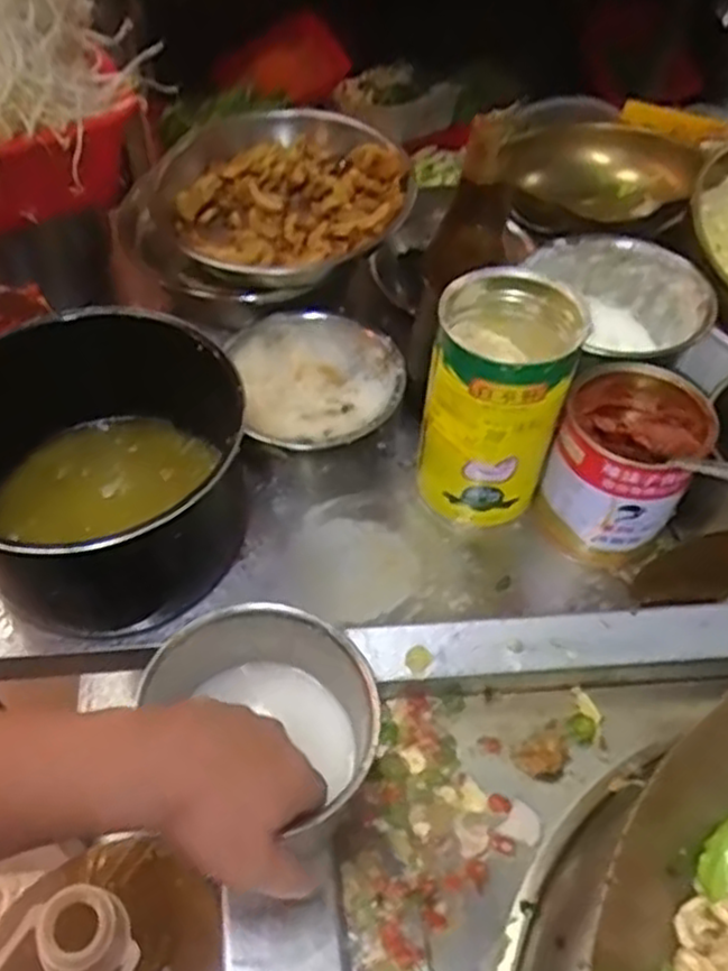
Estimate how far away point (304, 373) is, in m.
0.715
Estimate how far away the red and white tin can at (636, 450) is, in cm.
62.5
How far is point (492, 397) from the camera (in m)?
0.587
